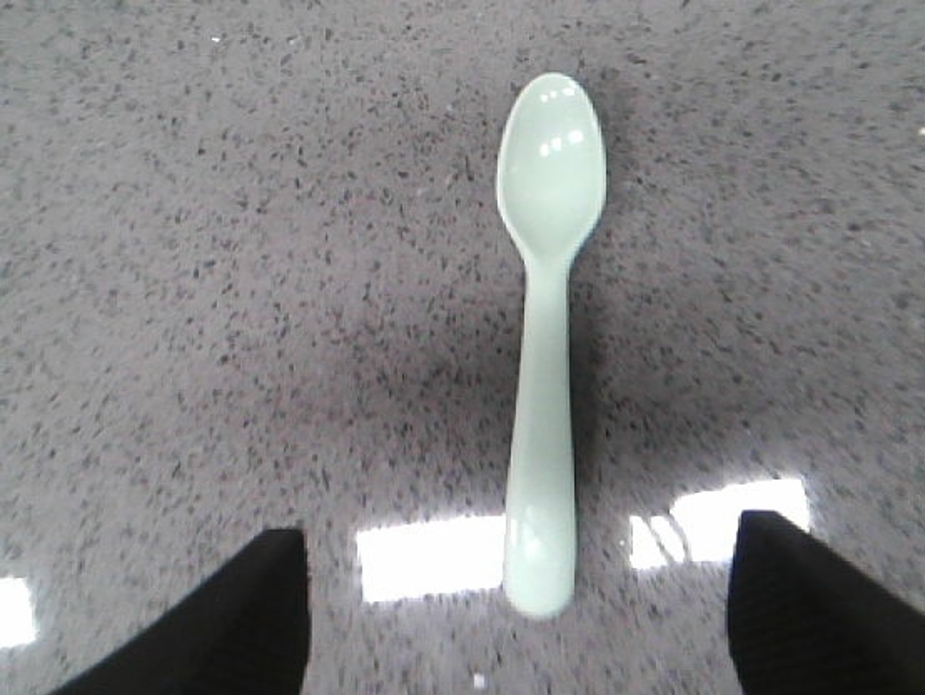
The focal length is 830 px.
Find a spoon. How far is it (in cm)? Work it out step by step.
Location: (551, 159)
Endpoints: (550, 74), (550, 615)
Size in pixels = 615 - 74 = 541 px
Physical size ≈ 16.1 cm
Depth = focal length * physical size / size in pixels = 830 * 16.1 / 541 = 24.7 cm
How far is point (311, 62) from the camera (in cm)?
26.7
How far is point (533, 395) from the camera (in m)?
0.247
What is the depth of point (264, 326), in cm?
26.5
